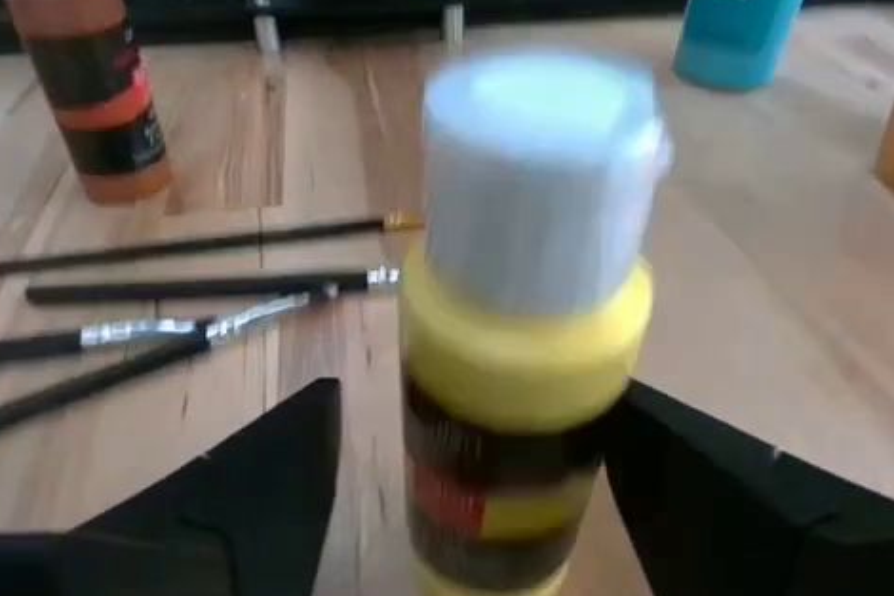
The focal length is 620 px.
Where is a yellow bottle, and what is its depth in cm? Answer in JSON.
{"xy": [525, 275], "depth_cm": 6.6}
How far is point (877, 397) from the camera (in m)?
0.161
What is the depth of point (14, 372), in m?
0.168
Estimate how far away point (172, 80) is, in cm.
32.1
